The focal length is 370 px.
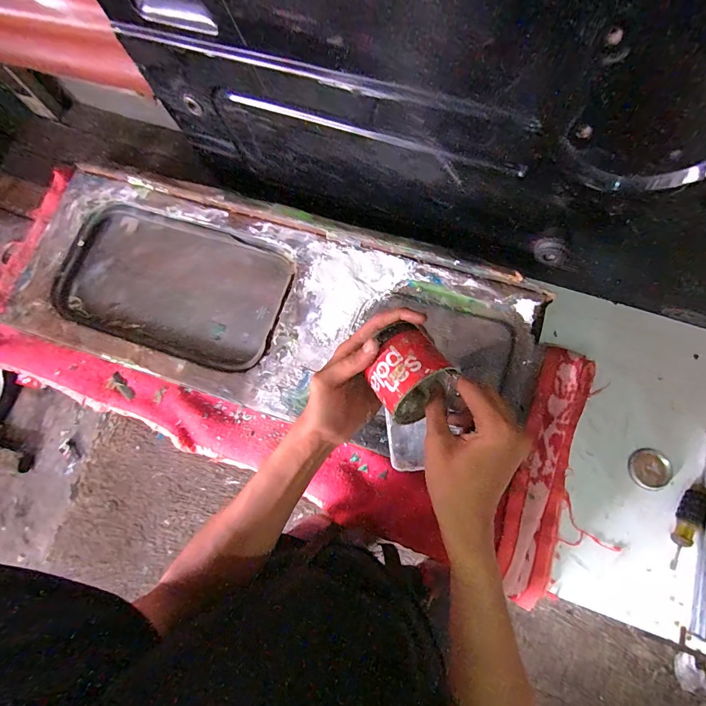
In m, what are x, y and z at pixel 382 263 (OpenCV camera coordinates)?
(0.059, -0.162, 0.698)

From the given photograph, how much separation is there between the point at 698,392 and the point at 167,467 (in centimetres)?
154.3

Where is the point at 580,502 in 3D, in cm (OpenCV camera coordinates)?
(40.4, 26.6, 61.1)

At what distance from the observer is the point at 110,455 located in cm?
139.3

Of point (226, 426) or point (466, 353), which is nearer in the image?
point (466, 353)

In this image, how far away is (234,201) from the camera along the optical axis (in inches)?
29.74

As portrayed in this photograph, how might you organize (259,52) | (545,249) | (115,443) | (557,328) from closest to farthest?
(259,52)
(545,249)
(557,328)
(115,443)

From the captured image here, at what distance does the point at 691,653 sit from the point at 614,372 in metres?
1.08

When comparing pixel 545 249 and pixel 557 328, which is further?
pixel 557 328

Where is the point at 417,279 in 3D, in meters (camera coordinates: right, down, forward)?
(0.122, -0.131, 0.688)

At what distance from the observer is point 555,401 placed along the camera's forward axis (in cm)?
61.8

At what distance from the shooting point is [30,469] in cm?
155.0

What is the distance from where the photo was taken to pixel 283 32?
0.55 m

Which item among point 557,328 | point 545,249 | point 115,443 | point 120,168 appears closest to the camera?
point 545,249

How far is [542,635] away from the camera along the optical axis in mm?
1084

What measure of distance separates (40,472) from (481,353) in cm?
183.0

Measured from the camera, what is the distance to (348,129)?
1.991 feet

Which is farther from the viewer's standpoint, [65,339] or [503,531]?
[65,339]

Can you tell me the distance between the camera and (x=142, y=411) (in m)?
0.74

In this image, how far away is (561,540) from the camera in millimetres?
595

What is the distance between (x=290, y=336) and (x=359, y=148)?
34.2 centimetres

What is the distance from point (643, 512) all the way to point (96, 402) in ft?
3.47

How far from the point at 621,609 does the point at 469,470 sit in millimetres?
576
